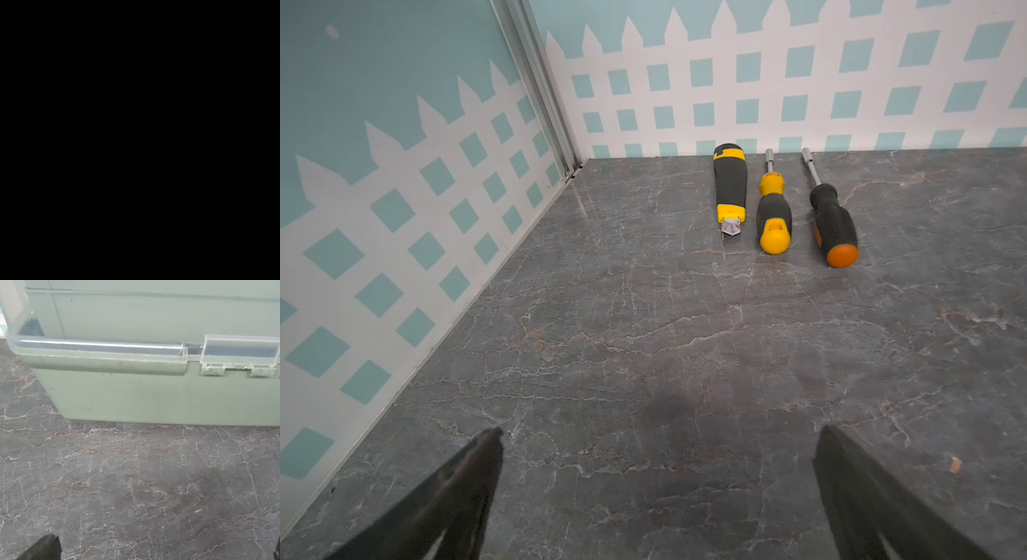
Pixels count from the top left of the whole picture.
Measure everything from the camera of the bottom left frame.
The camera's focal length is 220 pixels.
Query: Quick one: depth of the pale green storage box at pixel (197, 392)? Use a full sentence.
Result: Seen from the camera, the pale green storage box at pixel (197, 392) lies at a depth of 23.7 centimetres.
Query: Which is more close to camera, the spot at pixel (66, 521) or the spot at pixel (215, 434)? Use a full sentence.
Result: Out of the spot at pixel (66, 521) and the spot at pixel (215, 434), closest to the camera is the spot at pixel (66, 521).
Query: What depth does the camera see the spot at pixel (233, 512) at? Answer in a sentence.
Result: The distance between the camera and the spot at pixel (233, 512) comes out to 22.4 centimetres.
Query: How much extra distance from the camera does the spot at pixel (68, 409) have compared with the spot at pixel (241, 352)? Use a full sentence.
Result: The spot at pixel (68, 409) is more remote from the camera than the spot at pixel (241, 352) by 10.1 centimetres.
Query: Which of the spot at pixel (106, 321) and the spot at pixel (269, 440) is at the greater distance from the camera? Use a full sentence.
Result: Comparing how far the spot at pixel (106, 321) and the spot at pixel (269, 440) are from the camera, the farther is the spot at pixel (269, 440).
